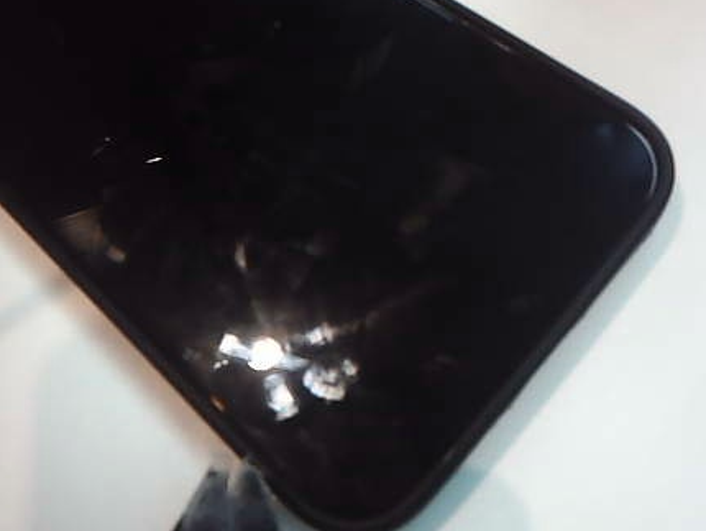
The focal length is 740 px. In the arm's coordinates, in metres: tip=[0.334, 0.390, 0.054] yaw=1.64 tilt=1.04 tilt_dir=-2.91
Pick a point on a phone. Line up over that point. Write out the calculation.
Phone: at (256, 173)
Going straight down, the gripper lands at: (268, 490)
Offset right in the image ≈ -0.002 m
Offset up in the image ≈ 0.051 m
Image right, in the arm's axes = (cos(yaw), sin(yaw)) = (cos(1.64), sin(1.64)) = (-0.069, 0.998)
Image up, in the arm's axes = (-sin(yaw), cos(yaw)) = (-0.998, -0.069)
Move = offset right × image right + offset up × image up = -0.002 × (-0.069, 0.998) + 0.051 × (-0.998, -0.069) = (-0.051, -0.006) m
Target = tip + move = (0.334, 0.390) + (-0.051, -0.006) = (0.283, 0.384) m
Length of the move = √((-0.051)² + (-0.006)²) = 0.051 m
Lined up before moving (within 0.02 m)? 0.051 ≥ 0.02, so no
